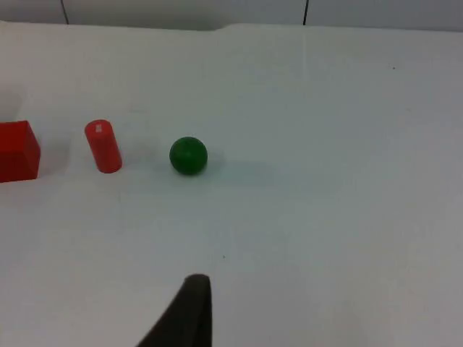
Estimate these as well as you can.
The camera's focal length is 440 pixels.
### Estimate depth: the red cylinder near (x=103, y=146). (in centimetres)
approx. 48.3 centimetres

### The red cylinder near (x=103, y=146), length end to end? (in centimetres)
approx. 6.6 centimetres

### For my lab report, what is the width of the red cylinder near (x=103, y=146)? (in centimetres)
approx. 2.9 centimetres

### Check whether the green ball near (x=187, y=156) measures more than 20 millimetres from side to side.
yes

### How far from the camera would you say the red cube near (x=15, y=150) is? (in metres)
approx. 0.474 metres

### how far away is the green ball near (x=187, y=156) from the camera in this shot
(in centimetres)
approx. 49.0 centimetres

